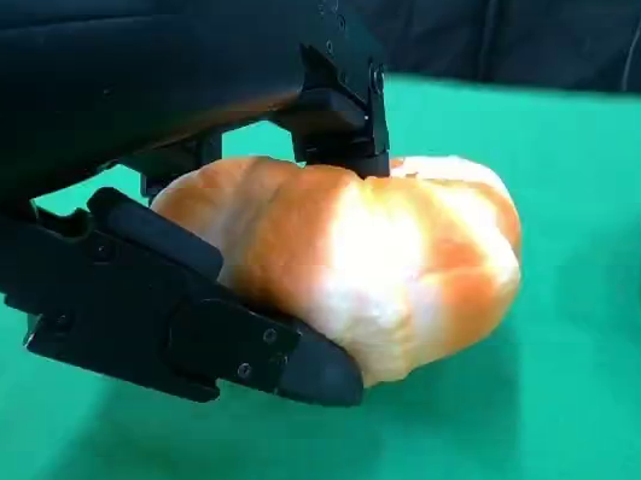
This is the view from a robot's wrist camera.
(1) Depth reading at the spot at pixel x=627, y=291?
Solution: About 21.6 cm.
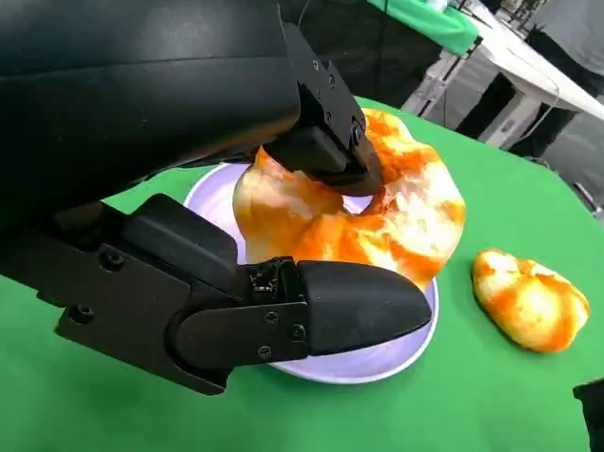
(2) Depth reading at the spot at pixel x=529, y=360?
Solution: About 30.7 cm.
